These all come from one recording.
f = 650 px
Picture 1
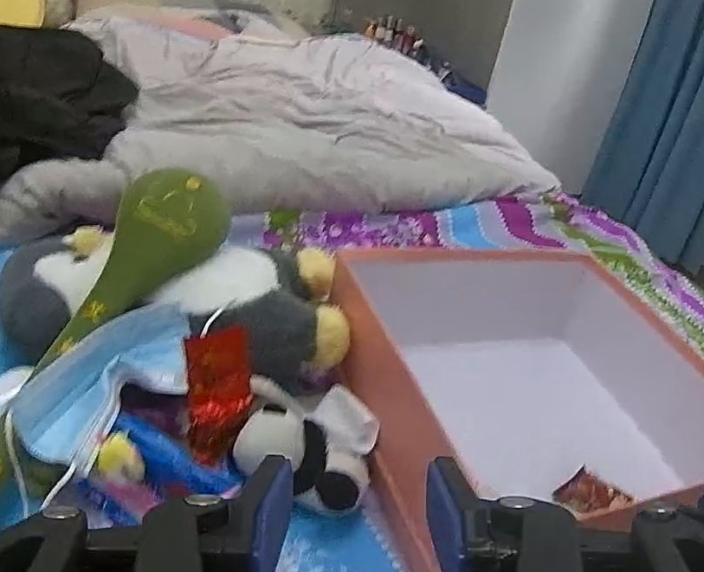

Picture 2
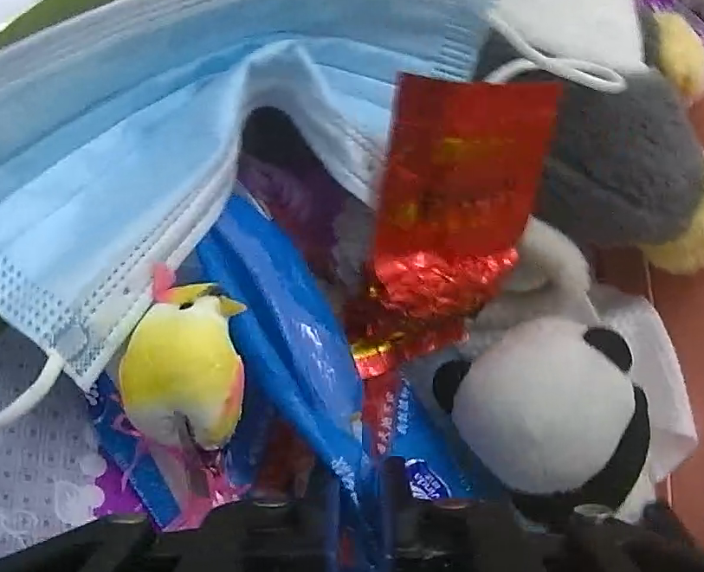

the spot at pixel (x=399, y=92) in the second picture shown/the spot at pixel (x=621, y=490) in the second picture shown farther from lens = spot at pixel (x=621, y=490) in the second picture shown
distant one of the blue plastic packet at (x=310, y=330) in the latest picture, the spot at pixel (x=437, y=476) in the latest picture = spot at pixel (x=437, y=476) in the latest picture
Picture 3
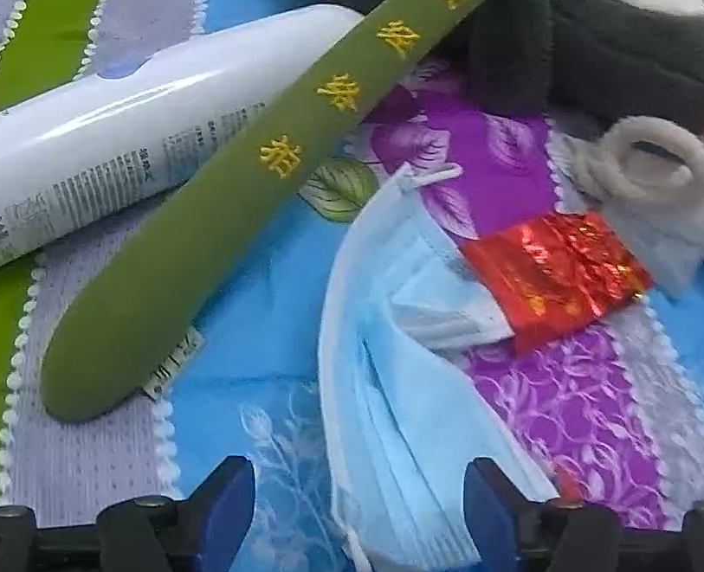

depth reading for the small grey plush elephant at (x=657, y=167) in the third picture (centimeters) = 32.4
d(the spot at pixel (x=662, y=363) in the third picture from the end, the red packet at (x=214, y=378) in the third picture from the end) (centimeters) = 43.3
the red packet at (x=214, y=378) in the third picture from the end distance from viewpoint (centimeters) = 48.2
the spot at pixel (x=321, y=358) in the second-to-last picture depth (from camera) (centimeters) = 16.0
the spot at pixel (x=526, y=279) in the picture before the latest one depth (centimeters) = 21.3
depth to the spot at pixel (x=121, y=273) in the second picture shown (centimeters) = 14.2
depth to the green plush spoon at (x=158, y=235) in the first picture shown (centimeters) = 53.0
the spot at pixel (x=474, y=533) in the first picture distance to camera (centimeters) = 10.1
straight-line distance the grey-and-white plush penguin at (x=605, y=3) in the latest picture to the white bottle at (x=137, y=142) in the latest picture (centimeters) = 24.5
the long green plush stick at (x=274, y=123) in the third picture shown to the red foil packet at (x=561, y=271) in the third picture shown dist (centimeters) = 14.5
